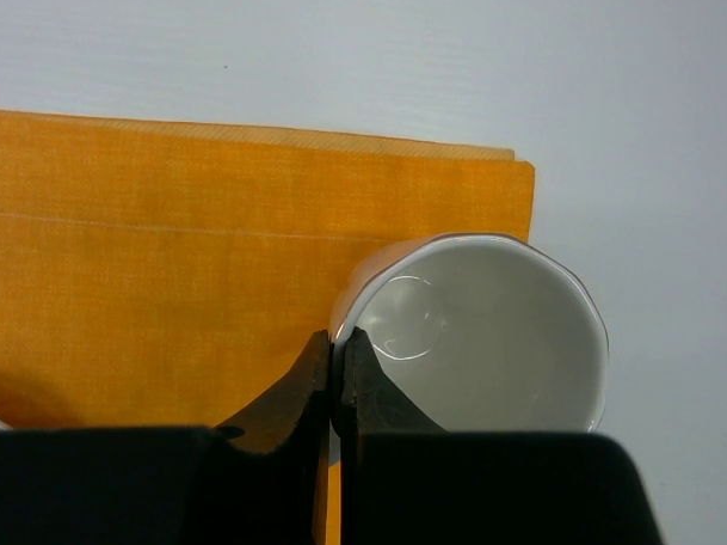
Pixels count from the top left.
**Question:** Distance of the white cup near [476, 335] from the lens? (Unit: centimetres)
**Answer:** Close to 20 centimetres.

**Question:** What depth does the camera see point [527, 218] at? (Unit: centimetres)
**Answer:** I'd say 26 centimetres.

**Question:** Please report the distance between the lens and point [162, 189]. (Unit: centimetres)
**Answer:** It's 23 centimetres away.

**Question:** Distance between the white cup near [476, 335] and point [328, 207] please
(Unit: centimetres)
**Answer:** Somewhere around 10 centimetres.

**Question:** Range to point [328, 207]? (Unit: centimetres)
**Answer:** It's about 24 centimetres away.

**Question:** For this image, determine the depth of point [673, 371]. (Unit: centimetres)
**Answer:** About 28 centimetres from the camera.

